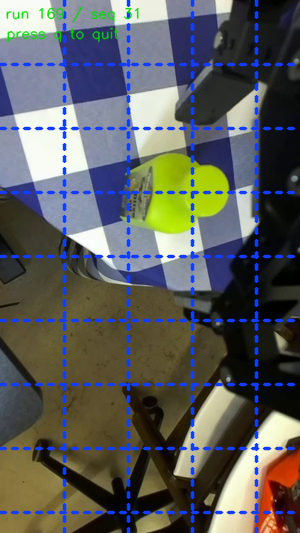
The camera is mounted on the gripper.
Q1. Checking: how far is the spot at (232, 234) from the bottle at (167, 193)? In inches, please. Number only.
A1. 6

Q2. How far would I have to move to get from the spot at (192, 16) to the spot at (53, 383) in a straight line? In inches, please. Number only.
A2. 43

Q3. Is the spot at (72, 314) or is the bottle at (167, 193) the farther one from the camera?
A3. spot at (72, 314)

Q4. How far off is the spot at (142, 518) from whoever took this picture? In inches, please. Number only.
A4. 48

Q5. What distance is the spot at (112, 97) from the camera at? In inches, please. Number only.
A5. 9

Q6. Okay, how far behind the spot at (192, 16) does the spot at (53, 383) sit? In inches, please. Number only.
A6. 33

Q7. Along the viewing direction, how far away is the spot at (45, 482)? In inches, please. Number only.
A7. 44

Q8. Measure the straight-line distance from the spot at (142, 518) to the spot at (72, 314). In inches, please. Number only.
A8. 35

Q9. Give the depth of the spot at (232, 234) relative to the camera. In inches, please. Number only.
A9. 11

